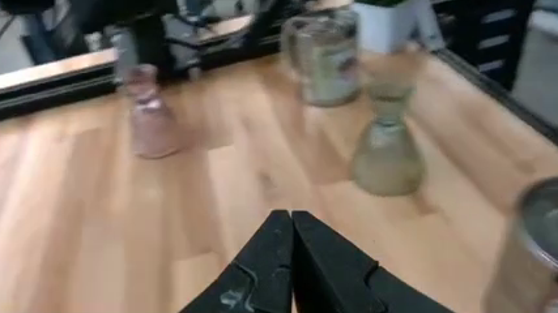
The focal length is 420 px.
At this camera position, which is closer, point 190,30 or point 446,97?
point 446,97

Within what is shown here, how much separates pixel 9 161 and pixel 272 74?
35.7 centimetres

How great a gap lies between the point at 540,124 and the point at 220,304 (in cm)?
45.2

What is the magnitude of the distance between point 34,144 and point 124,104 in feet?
0.416

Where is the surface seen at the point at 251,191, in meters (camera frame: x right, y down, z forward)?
(-0.027, 0.033, 0.404)

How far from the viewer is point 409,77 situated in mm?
533

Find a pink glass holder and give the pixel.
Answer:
[149,125]

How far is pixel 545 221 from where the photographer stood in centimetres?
22.7

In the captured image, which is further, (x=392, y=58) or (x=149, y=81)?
(x=392, y=58)

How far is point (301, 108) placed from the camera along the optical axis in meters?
0.513

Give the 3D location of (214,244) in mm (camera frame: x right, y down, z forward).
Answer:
(-55, 75, 356)

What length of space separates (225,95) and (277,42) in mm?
137

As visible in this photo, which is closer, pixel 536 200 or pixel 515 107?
pixel 536 200

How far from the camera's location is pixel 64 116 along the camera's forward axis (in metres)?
0.580

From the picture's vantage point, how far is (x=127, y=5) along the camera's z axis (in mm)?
282

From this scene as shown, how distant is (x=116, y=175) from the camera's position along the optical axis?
45.4 cm

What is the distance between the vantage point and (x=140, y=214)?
0.398 metres

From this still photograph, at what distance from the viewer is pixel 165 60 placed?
609 mm
